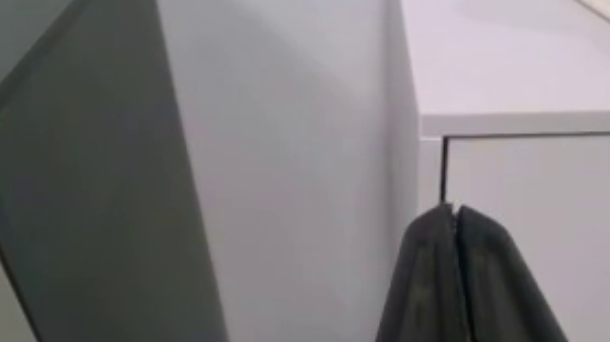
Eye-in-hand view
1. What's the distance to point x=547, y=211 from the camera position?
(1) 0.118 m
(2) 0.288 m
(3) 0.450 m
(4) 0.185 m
2
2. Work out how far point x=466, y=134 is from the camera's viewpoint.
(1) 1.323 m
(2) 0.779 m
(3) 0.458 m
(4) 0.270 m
4
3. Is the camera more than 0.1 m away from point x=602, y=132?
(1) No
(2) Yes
2
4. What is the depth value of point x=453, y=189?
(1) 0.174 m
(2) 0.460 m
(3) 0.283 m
3
